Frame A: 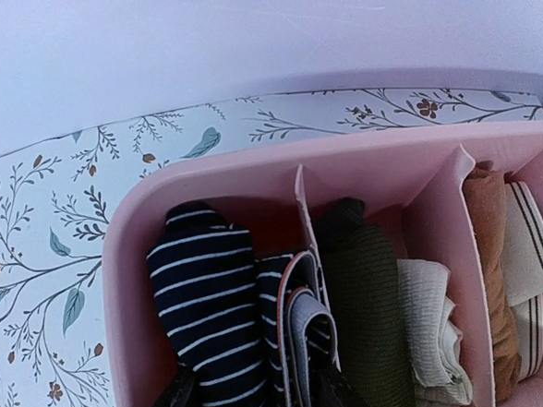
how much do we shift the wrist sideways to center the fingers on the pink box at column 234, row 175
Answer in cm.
Probably 0.7 cm to the left.

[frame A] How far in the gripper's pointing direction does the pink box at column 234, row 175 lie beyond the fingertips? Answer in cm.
Around 3.0 cm to go.

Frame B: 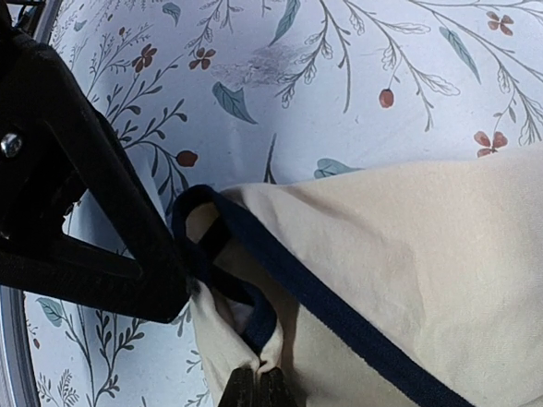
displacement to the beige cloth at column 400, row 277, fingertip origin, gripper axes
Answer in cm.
Head 4.2 cm to the right, 3.5 cm up and 0.8 cm forward.

